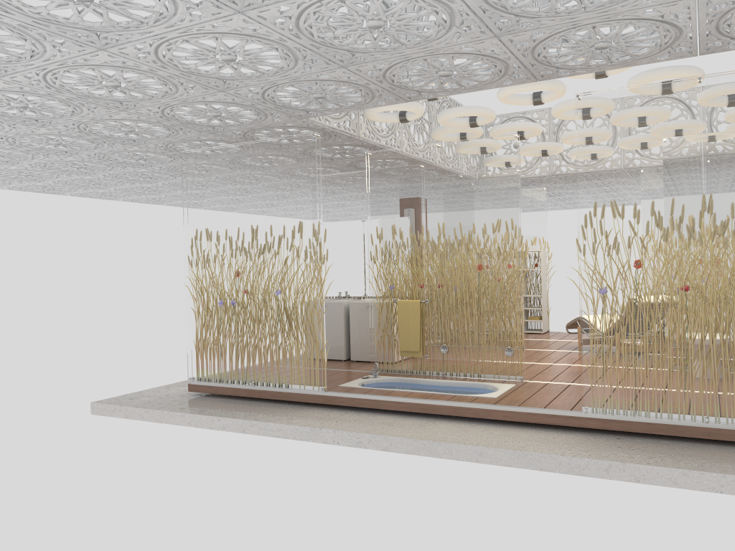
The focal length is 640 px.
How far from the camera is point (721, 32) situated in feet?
14.4

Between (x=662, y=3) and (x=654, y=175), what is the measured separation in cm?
144

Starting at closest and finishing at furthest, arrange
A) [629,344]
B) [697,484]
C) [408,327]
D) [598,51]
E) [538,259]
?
1. [697,484]
2. [598,51]
3. [629,344]
4. [408,327]
5. [538,259]

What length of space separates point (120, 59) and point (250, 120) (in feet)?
6.83

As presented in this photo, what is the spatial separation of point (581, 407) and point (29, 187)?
1003 cm

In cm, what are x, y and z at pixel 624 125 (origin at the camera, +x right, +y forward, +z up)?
(202, 500, 118)

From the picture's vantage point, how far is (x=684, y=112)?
481 cm

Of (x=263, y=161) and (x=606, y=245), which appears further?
(x=263, y=161)

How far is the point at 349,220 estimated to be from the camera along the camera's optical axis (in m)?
9.04

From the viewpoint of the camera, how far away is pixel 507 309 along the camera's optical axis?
6.75 metres

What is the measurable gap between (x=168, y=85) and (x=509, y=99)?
3.60 metres

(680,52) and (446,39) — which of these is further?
(680,52)

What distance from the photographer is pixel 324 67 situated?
16.1 ft

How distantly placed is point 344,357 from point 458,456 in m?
3.66

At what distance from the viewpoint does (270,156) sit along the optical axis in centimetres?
662

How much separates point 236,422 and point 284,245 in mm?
1832

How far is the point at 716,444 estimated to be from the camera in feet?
15.8

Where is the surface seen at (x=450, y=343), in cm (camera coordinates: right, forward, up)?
(91, 697, -74)

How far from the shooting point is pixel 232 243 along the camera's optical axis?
688 centimetres

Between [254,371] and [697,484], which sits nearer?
[697,484]

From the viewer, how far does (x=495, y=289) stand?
22.3ft

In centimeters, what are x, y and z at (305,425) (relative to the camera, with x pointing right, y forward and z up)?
(-56, 574, -135)

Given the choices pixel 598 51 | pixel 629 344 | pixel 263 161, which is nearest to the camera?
pixel 598 51
